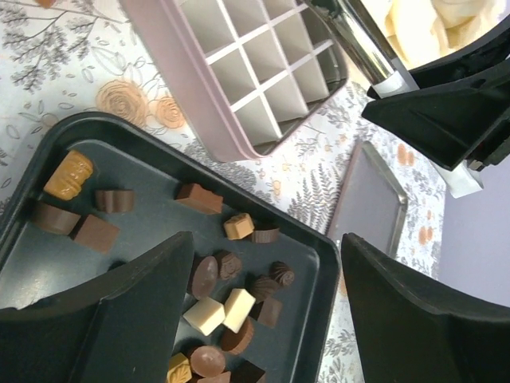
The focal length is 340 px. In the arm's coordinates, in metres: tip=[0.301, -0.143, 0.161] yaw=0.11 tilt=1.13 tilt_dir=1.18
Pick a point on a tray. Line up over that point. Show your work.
Tray: pixel (33, 263)
Going straight down, the gripper lands at: (121, 226)
Gap right in the image: about -0.056 m
Gap up in the image: about -0.023 m
Image right, in the arm's axes = (cos(yaw), sin(yaw)) = (cos(0.11), sin(0.11)) = (0.994, 0.110)
Image up, in the arm's axes = (-sin(yaw), cos(yaw)) = (-0.110, 0.994)
Move = gap right * image right + gap up * image up = -0.056 * (0.994, 0.110) + (-0.023) * (-0.110, 0.994) = (-0.053, -0.029) m
New position = tip + move = (0.301, -0.143) + (-0.053, -0.029) = (0.248, -0.172) m
Length of the move = sqrt((-0.053)^2 + (-0.029)^2) = 0.060 m
Lined up before moving (within 0.02 m)? 0.060 >= 0.02, so no
